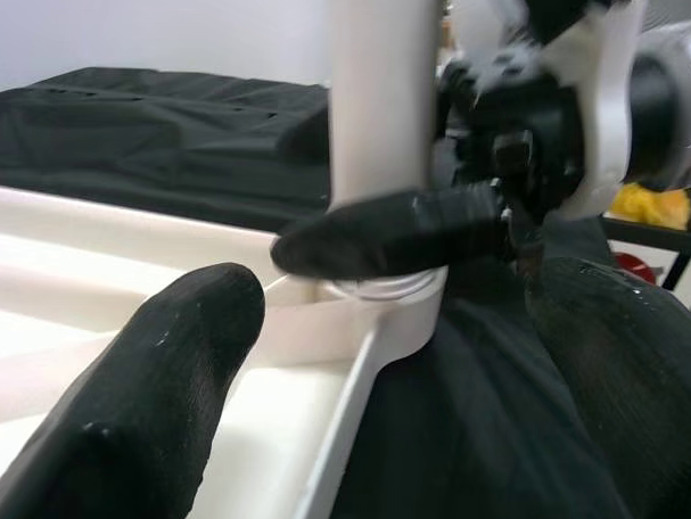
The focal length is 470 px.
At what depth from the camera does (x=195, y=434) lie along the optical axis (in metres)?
0.068

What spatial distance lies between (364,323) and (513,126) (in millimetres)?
92

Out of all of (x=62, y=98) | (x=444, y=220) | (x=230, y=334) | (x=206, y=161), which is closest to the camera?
(x=230, y=334)

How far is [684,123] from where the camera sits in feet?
0.483

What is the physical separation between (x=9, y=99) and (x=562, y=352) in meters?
0.530

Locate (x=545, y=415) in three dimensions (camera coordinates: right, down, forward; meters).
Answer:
(0.077, 0.060, 0.175)

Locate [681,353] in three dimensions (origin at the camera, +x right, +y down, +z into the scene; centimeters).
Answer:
(4.6, 1.3, 6.1)

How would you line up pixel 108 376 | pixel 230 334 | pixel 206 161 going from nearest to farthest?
pixel 108 376 → pixel 230 334 → pixel 206 161

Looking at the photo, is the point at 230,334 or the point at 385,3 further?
the point at 385,3

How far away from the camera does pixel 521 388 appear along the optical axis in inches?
7.29

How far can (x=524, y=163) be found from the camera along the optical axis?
5.87 inches

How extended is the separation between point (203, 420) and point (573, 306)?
0.066 m

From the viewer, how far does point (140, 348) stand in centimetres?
6.4

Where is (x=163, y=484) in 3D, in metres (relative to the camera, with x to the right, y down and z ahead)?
(-0.024, 0.030, 0.061)

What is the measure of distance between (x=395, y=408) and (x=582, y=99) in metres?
0.127

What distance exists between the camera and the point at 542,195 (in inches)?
6.09

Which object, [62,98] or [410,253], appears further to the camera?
[62,98]

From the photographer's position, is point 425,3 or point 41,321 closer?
point 425,3

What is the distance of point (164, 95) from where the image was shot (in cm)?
45.1

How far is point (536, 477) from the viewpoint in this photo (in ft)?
0.510

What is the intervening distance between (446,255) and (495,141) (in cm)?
4.7

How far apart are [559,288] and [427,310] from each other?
0.356 feet

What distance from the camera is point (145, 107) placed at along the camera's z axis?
404 millimetres
